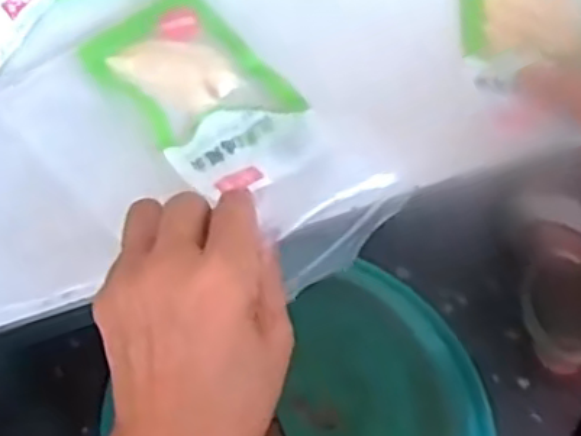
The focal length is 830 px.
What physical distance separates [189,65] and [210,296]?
18.0 centimetres

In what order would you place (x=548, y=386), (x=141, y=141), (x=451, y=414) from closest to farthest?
1. (x=141, y=141)
2. (x=451, y=414)
3. (x=548, y=386)

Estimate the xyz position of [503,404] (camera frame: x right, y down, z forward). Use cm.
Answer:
(21.2, 18.6, 88.9)

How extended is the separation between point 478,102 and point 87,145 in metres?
0.215

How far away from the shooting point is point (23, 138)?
1.445 ft

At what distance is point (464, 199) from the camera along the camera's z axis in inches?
36.88

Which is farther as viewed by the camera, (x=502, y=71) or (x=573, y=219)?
(x=573, y=219)

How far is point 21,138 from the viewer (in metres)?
0.440

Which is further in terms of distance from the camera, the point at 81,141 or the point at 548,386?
the point at 548,386

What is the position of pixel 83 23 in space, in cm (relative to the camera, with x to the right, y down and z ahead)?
(-12.3, -11.5, 47.3)

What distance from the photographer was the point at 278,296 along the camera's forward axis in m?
0.364

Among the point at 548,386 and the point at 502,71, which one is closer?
the point at 502,71

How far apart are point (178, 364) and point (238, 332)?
2.6 centimetres

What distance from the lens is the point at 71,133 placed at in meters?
0.442

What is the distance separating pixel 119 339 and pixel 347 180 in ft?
0.504

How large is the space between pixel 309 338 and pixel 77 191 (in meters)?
0.345

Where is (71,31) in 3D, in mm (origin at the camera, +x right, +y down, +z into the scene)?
(-129, -110, 470)

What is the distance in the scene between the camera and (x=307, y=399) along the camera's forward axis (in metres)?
0.727

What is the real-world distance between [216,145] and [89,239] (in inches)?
3.32

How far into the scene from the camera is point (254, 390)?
1.090ft

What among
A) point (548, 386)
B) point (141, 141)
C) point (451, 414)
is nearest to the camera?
point (141, 141)

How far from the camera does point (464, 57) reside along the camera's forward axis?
0.477 meters

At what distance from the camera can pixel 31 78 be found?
457mm
